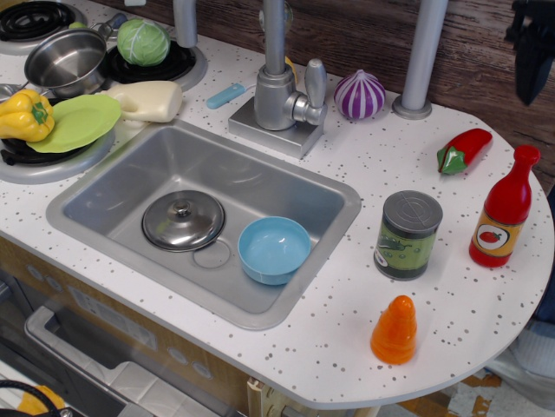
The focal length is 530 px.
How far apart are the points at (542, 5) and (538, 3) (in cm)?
0.3
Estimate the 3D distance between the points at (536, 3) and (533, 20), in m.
0.01
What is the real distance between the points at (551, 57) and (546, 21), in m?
0.03
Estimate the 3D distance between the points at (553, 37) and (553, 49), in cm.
0.9
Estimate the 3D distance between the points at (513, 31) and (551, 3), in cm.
2.6
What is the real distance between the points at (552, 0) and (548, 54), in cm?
3.3
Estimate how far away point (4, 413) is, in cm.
25.7
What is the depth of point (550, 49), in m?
0.34
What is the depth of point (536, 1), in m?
0.34
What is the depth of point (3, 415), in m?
0.26
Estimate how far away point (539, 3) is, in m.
0.34
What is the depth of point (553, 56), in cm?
34.5
